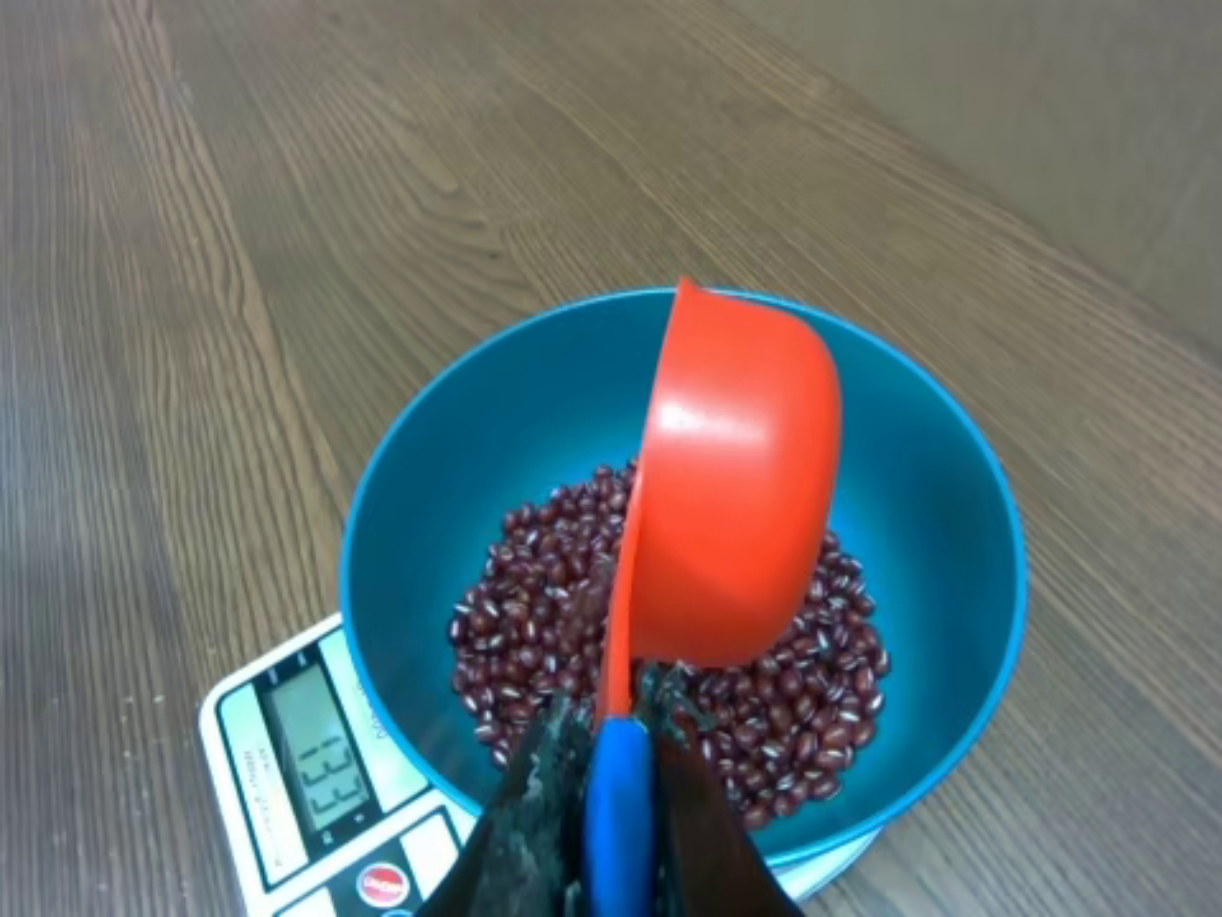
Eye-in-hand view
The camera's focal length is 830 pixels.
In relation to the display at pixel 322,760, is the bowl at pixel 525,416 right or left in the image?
right
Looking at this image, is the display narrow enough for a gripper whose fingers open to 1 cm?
No
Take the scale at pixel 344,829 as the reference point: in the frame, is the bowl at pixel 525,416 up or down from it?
up
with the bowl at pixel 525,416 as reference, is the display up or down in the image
down
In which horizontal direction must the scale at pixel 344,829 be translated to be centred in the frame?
right
